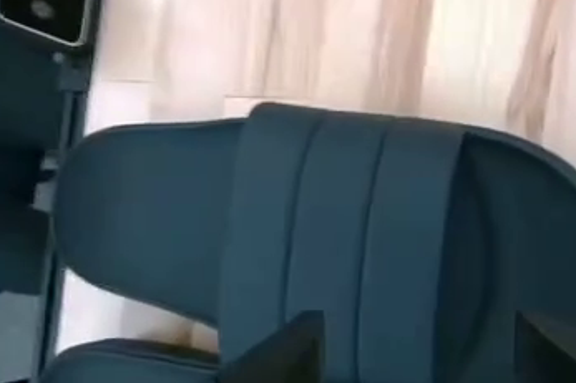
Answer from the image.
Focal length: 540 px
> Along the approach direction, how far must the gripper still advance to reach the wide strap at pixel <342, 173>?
Approx. 5.6 cm.
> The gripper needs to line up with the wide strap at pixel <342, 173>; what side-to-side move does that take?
Left 1.7 cm.
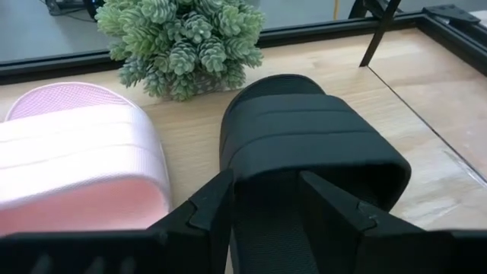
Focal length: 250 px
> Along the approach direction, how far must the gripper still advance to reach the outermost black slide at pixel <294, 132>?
Approx. 3.0 cm.
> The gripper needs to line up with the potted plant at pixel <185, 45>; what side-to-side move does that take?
Left 5.6 cm.
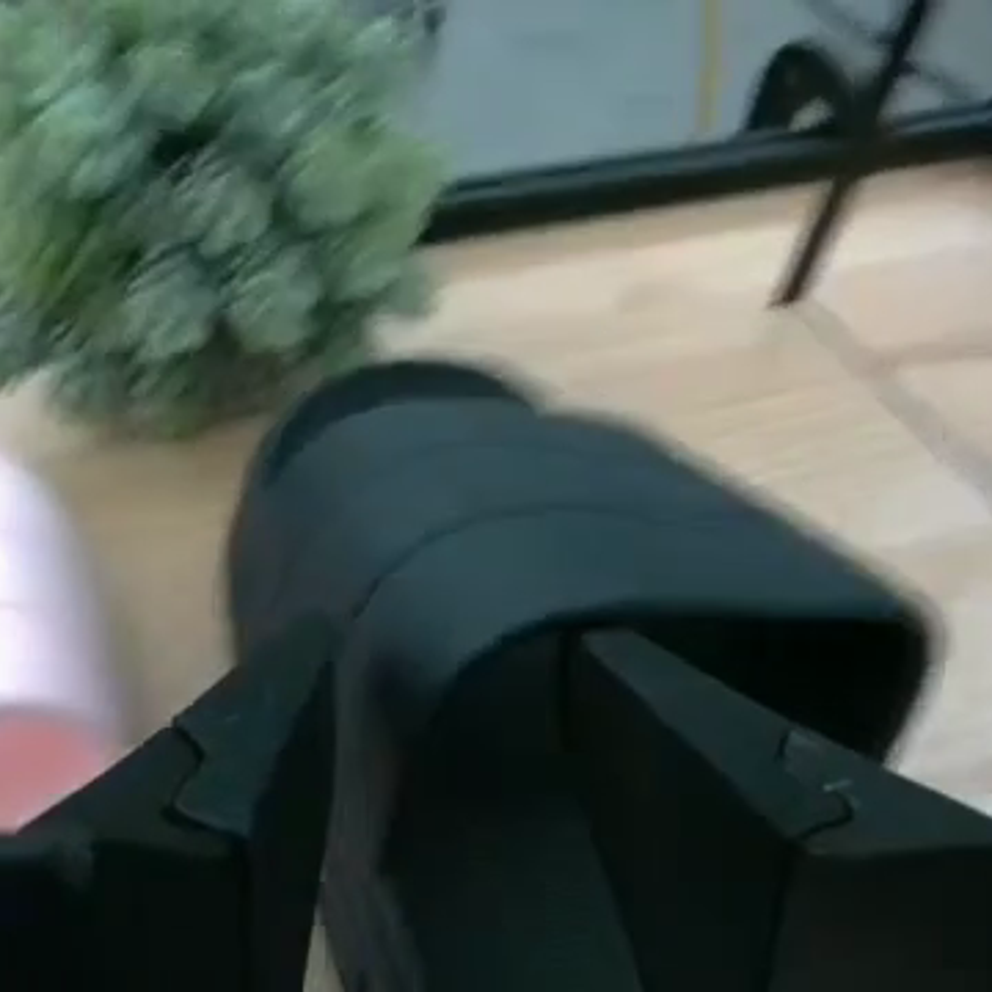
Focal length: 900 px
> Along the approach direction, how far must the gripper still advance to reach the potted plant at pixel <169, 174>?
Approx. 12.6 cm.
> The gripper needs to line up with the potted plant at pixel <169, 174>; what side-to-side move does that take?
Left 5.9 cm.
